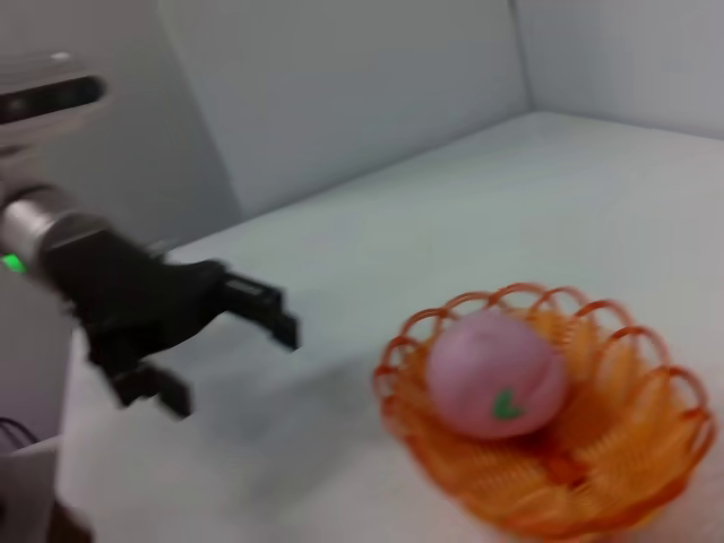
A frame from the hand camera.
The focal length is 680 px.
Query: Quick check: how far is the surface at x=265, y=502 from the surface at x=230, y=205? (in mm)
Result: 882 mm
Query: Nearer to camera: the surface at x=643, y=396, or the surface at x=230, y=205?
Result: the surface at x=643, y=396
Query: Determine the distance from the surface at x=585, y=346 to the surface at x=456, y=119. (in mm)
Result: 573 mm
